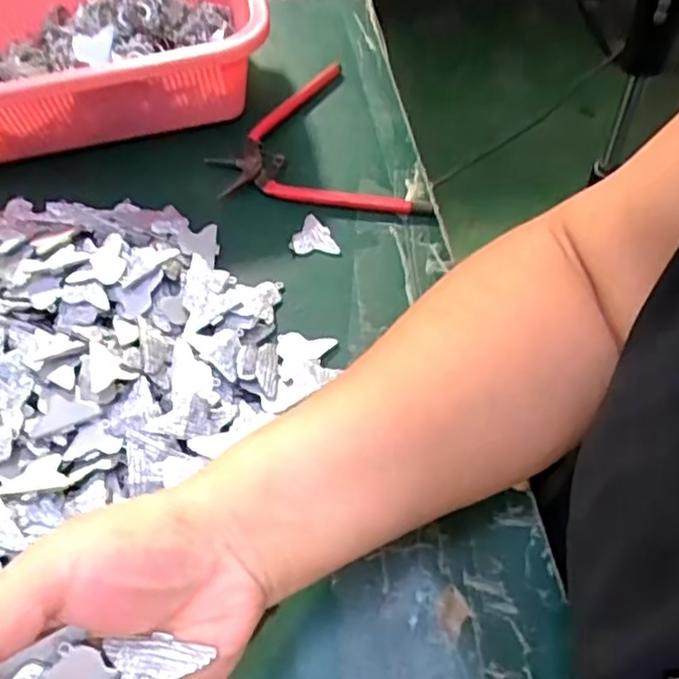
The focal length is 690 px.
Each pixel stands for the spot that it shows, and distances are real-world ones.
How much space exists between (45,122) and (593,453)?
37.7cm

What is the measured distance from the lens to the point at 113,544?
0.706 ft

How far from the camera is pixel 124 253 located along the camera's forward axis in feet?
1.26

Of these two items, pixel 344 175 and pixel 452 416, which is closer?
pixel 452 416

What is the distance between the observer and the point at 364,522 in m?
0.26

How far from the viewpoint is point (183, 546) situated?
8.95 inches

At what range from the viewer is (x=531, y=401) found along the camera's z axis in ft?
0.94

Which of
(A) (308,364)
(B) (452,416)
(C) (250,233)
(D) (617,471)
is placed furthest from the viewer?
(C) (250,233)

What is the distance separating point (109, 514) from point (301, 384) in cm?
14.5

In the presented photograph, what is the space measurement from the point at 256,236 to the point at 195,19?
16.9 cm

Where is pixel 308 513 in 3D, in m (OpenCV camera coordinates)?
(-0.011, 0.063, 0.251)

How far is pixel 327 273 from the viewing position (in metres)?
0.40

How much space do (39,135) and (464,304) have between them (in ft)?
1.02

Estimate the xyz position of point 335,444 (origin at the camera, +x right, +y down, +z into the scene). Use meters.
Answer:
(-0.002, 0.039, 0.260)

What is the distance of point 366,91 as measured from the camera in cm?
49.8

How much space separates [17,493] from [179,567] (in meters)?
0.13

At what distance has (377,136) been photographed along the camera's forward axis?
46.8cm

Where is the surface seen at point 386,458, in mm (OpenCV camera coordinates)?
(18, 45, 261)

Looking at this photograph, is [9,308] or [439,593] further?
[9,308]

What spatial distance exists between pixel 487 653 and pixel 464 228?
4.056 ft

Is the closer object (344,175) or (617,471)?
(617,471)

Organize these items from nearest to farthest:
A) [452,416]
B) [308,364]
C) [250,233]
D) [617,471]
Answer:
[617,471], [452,416], [308,364], [250,233]

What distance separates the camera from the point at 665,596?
0.641 ft
